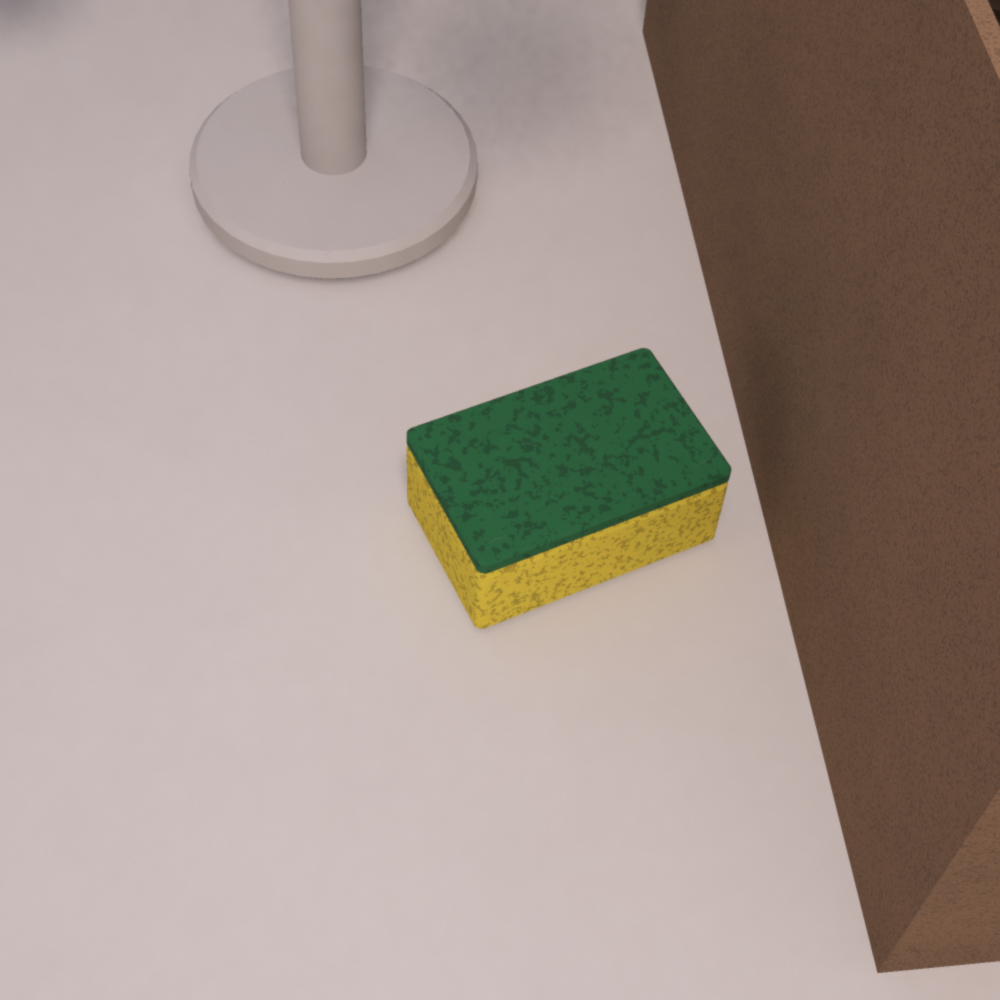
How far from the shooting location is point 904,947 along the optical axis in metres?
0.426

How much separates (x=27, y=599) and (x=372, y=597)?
107 mm

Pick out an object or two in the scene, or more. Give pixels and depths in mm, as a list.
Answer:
- sponge (564, 485): 486 mm

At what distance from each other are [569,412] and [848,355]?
102mm

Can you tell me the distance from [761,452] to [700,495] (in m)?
0.041

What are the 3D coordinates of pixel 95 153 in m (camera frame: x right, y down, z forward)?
(-0.155, -0.132, 0.616)

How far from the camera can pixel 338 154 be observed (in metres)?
0.587

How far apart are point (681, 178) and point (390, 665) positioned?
0.237 metres

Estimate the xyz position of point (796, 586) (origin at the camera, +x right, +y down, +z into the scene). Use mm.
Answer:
(91, 27, 495)

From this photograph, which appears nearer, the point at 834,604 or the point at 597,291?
the point at 834,604

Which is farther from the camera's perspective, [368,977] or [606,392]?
[606,392]

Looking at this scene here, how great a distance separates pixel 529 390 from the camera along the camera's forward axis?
1.663 ft

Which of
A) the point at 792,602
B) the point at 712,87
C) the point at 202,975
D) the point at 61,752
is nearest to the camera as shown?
the point at 202,975

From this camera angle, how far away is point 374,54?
2.153ft

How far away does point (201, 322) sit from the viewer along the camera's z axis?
569mm

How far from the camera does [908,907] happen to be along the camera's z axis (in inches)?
16.20

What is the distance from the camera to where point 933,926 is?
415mm

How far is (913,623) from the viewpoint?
0.394 m
